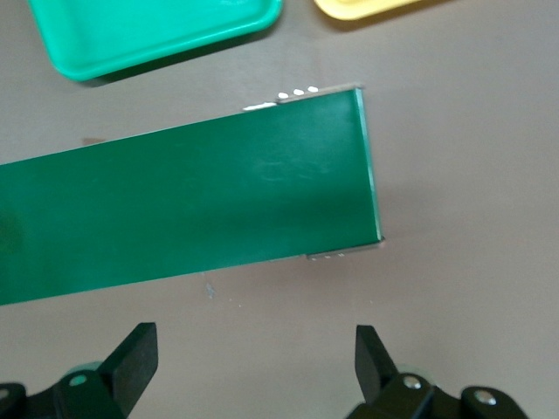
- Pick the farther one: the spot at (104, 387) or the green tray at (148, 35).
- the green tray at (148, 35)
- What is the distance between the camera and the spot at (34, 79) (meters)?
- 0.389 meters
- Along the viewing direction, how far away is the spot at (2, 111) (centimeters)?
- 39.9 centimeters
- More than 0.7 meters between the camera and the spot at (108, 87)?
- no
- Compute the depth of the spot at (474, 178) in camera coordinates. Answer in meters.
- 0.389 meters
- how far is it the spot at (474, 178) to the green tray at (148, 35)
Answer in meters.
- 0.403 meters
